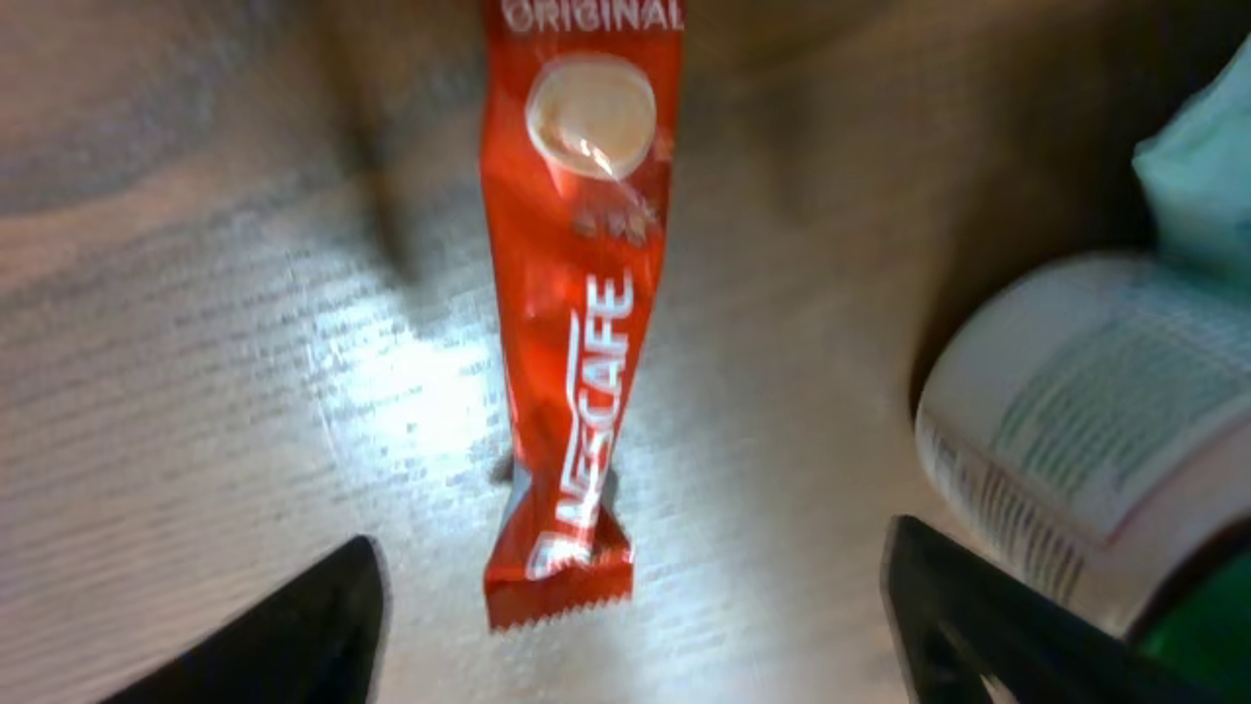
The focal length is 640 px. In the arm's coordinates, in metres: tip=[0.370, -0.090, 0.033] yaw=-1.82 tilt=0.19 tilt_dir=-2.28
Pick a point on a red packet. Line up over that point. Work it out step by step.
Red packet: at (579, 126)
Where the gripper would land: (584, 411)
Gap right in the picture ≈ -0.002 m
Gap up in the picture ≈ 0.062 m
Picture right, in the arm's axes = (cos(yaw), sin(yaw)) = (cos(-1.82), sin(-1.82)) = (-0.247, -0.969)
Picture up, in the arm's axes = (-sin(yaw), cos(yaw)) = (0.969, -0.247)
Move = gap right * picture right + gap up * picture up = -0.002 * (-0.247, -0.969) + 0.062 * (0.969, -0.247) = (0.061, -0.013) m
Goal = tip + move = (0.370, -0.090) + (0.061, -0.013) = (0.431, -0.103) m
Length of the move = sqrt(0.061^2 + (-0.013)^2) = 0.062 m
Lined up before moving (within 0.02 m)? 0.062 >= 0.02, so no
